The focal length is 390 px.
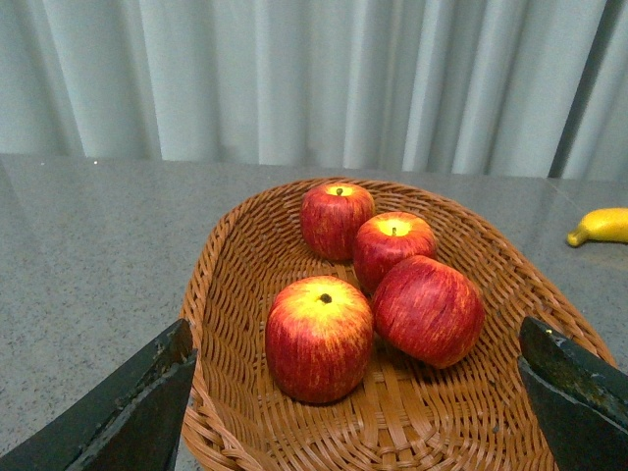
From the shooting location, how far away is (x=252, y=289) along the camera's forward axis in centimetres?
32.8

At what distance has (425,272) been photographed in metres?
0.24

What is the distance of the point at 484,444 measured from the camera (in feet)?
0.72

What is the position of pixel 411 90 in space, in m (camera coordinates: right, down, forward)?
(0.154, -0.237, 0.613)

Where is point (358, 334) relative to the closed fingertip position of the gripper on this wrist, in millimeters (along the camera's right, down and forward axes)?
(15, 35, 124)

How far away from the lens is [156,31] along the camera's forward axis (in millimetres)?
554

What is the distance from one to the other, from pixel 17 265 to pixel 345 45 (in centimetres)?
50.8

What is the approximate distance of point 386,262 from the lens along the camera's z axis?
0.958 feet

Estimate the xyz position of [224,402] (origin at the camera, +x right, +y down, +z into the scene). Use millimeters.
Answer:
(-46, 82, 199)

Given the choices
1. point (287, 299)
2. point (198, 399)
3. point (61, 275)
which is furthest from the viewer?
point (61, 275)

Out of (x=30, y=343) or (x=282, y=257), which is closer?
(x=30, y=343)

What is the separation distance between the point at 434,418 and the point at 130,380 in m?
0.21

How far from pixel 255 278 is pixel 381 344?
0.12 meters

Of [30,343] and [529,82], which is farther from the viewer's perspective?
[529,82]

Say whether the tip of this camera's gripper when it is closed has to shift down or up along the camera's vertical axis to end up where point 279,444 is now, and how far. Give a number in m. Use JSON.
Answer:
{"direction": "down", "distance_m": 0.093}

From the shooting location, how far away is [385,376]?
26.0 centimetres

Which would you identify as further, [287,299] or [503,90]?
[503,90]

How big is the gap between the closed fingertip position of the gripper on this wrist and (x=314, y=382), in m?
0.14

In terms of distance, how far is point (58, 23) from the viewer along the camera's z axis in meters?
0.56

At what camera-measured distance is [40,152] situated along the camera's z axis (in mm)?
680

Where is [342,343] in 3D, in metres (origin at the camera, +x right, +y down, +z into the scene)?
(0.016, 0.057, 0.219)

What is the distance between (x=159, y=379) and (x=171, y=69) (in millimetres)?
609

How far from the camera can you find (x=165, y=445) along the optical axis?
0.273ft

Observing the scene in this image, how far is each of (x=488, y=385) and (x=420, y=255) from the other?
0.319ft

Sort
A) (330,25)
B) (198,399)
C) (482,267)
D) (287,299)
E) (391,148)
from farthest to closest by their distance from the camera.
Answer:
1. (391,148)
2. (330,25)
3. (482,267)
4. (287,299)
5. (198,399)

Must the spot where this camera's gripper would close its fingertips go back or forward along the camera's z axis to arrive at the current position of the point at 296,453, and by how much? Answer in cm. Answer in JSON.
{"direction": "forward", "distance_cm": 10.9}

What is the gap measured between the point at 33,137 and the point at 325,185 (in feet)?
1.93
